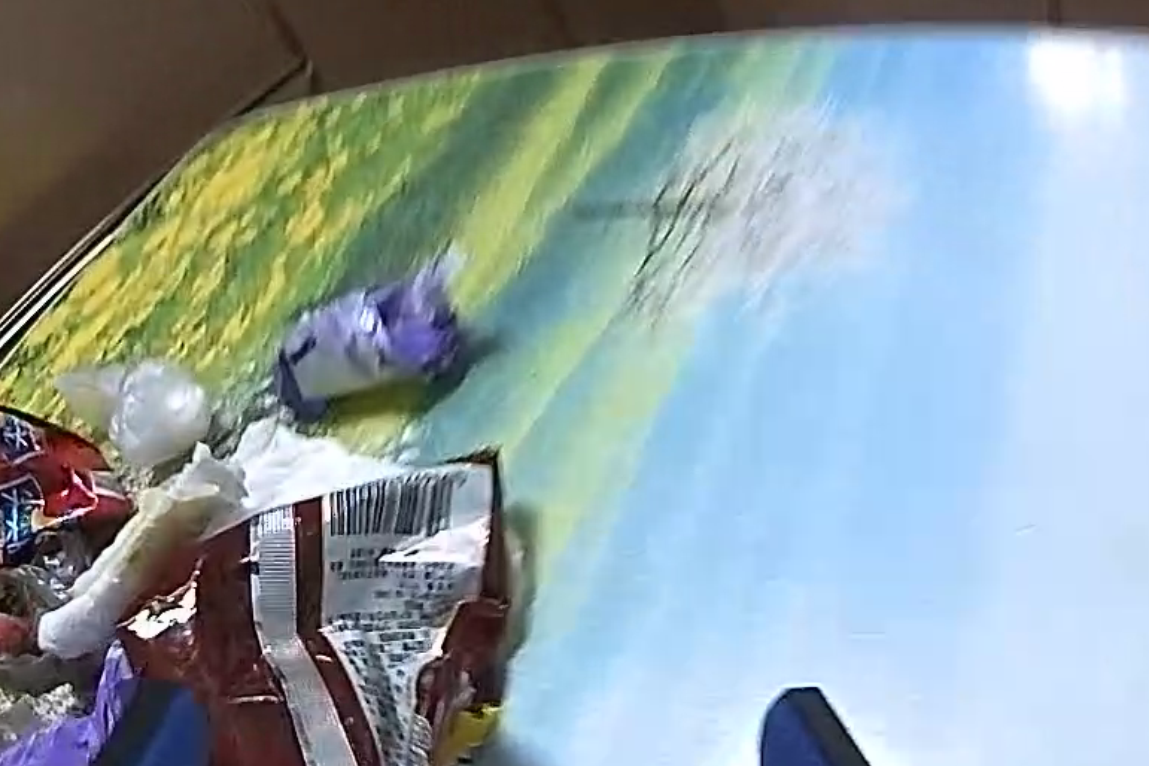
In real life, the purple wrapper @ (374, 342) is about 2.5 inches long.
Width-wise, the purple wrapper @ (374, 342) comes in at 1.3 inches.
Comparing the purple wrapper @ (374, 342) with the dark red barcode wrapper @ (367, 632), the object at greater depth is the purple wrapper.
